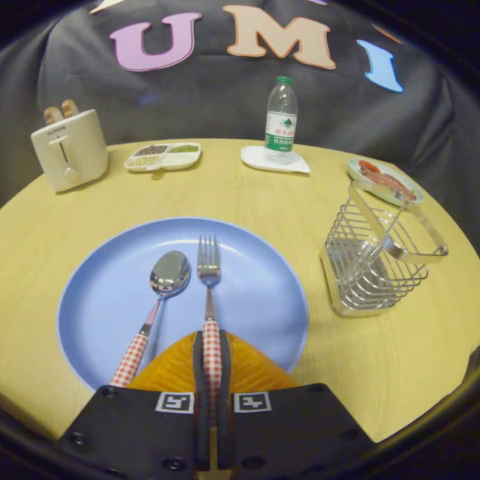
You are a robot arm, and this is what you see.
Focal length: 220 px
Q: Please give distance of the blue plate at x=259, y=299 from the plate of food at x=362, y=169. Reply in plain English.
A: Straight line: 43.8 cm.
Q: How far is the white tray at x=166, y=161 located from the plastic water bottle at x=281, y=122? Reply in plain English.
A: Somewhere around 24.6 cm.
